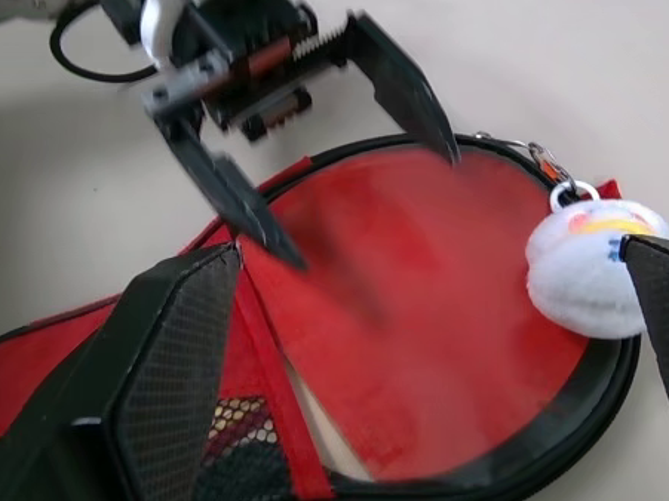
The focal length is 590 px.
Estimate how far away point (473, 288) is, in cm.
25.2
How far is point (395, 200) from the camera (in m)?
0.276
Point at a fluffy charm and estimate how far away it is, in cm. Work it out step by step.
Pixel: (577, 280)
Edge pixels: (574, 331), (609, 200)
Span in the image = √((609 - 574)² + (331 - 200)²) = 136 px
Physical span ≈ 5.2 cm
Depth = focal length · physical span / span in the image = 590 · 5.2 / 136 = 22.6 cm
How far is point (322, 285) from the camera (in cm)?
25.1
